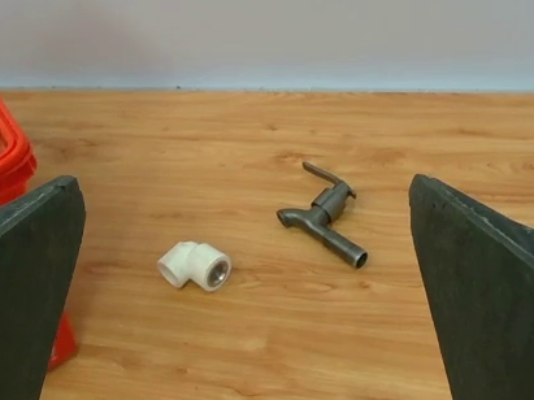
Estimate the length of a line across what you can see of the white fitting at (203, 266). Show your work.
True span ~ 7.0 cm
Opposite edges: (159, 261), (230, 270)
Span in pixels = sqrt((230 - 159)**2 + (270 - 261)**2) = 72 px
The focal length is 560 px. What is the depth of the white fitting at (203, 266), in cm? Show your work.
Depth = focal length * true span / span in pixels = 560 * 7.0 / 72 = 54.4 cm
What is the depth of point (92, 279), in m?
0.58
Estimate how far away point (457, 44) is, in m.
0.76
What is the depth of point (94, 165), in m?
0.74
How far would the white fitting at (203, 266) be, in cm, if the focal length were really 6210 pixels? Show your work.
Depth = focal length * true span / span in pixels = 6210 * 7.0 / 72 = 603.8 cm
